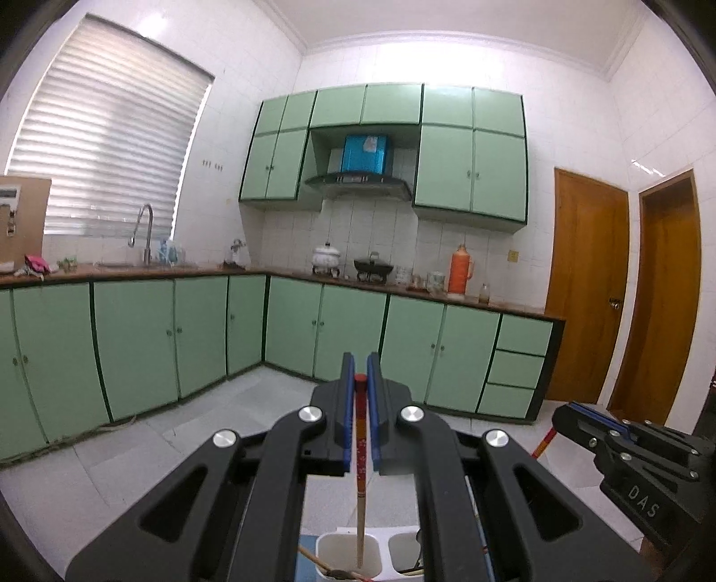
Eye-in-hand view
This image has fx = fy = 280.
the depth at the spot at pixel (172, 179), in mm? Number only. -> 1503
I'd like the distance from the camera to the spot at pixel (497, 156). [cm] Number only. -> 152.9
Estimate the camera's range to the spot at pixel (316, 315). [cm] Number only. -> 192.9
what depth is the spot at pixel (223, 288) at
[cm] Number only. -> 158.6
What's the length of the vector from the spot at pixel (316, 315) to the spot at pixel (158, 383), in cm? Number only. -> 116.0
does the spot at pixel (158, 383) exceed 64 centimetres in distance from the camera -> Yes.
